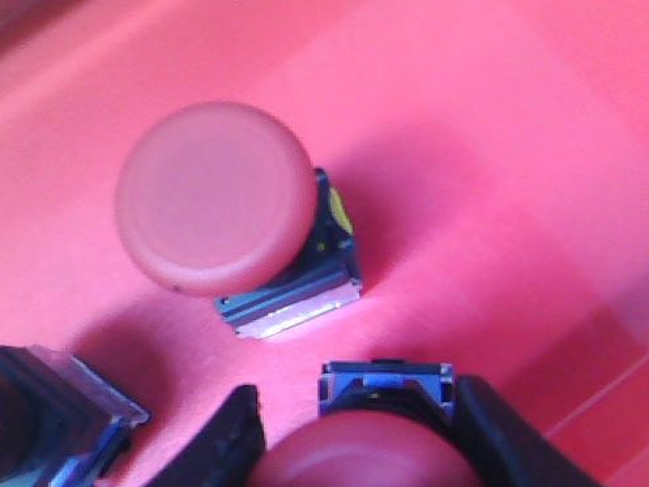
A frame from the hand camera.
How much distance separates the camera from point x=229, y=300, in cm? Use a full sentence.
The depth of point x=229, y=300 is 16 cm.

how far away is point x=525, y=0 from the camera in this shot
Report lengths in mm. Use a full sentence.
Seen from the camera, point x=525, y=0 lies at a depth of 203 mm.

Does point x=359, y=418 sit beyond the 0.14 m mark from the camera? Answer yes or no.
no

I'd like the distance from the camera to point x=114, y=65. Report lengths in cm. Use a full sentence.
Point x=114, y=65 appears at a camera distance of 22 cm.

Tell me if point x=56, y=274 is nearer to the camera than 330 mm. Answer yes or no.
yes

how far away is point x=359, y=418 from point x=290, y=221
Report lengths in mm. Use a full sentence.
From point x=290, y=221 to point x=359, y=418 it is 43 mm.

